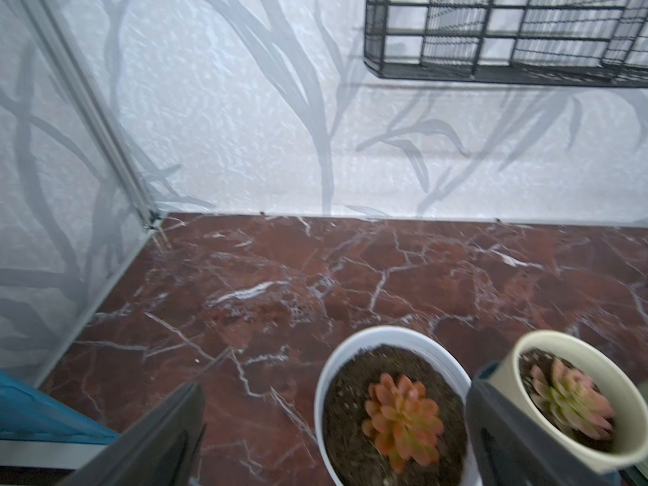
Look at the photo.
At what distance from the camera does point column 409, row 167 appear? 52.5 cm
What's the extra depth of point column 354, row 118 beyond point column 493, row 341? 10.2 cm
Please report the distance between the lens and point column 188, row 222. 56.2 cm
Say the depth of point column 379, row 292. 43.1 cm
